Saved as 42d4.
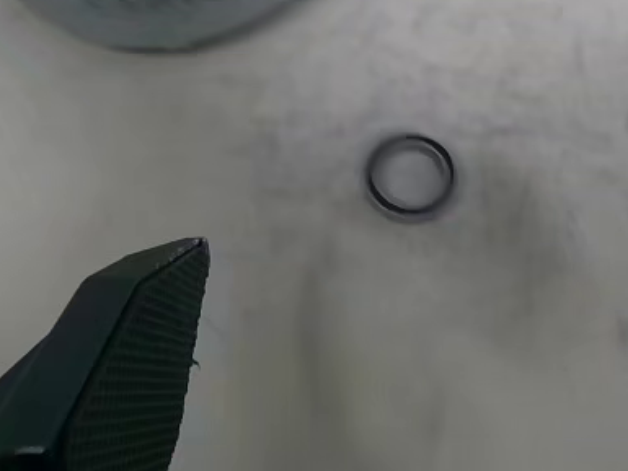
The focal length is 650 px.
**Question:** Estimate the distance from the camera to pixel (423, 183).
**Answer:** 14.0 cm

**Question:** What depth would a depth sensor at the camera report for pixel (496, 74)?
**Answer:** 14.7 cm

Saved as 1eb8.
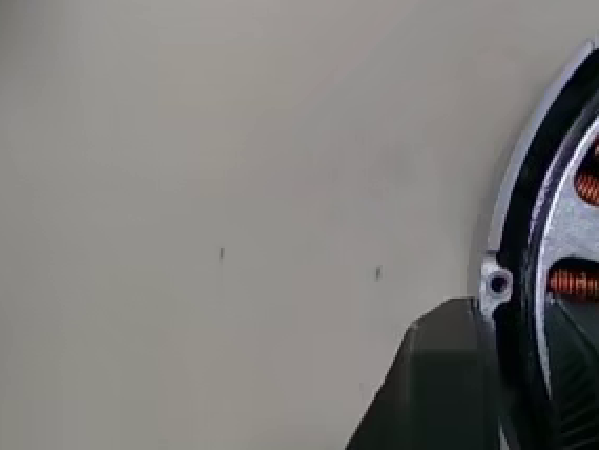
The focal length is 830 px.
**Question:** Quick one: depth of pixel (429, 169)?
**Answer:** 13.0 cm

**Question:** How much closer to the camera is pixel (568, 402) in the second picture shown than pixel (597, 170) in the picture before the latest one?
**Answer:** 5.7 cm

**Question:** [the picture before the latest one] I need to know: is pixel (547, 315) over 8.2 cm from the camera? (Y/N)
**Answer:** Y

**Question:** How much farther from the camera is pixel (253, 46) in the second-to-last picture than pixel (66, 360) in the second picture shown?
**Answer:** 2.9 cm

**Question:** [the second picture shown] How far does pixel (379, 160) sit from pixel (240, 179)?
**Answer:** 2.1 cm

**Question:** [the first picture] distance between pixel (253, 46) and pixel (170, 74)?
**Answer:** 2.1 cm

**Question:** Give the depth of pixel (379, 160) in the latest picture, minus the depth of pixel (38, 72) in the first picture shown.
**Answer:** -2.8 cm

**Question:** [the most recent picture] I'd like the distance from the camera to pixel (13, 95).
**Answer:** 12.7 cm

